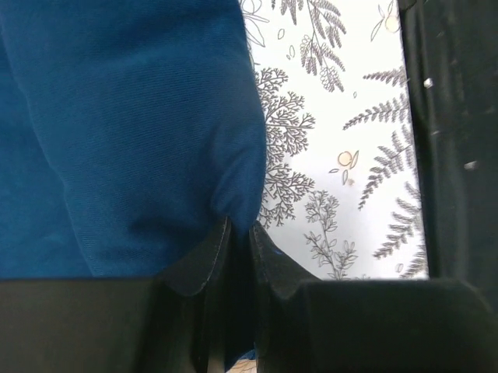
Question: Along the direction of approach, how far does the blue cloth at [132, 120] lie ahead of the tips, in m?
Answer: 0.018

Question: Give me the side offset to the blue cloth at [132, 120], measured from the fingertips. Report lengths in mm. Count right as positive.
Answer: -44

